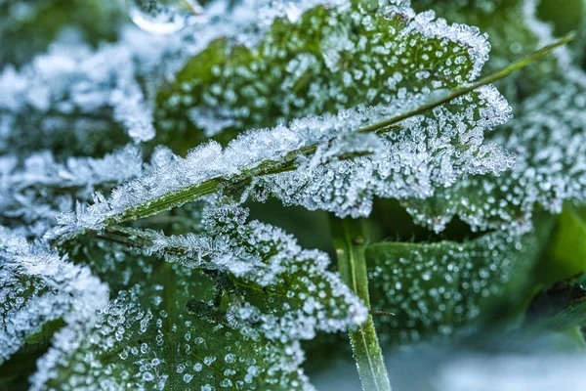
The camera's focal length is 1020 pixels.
The estimated length of the green stem at [307, 150] is 59 mm.
Depth comparison of the green leaf at [448, 281] and the green stem at [307, 150]: the farther is the green leaf.
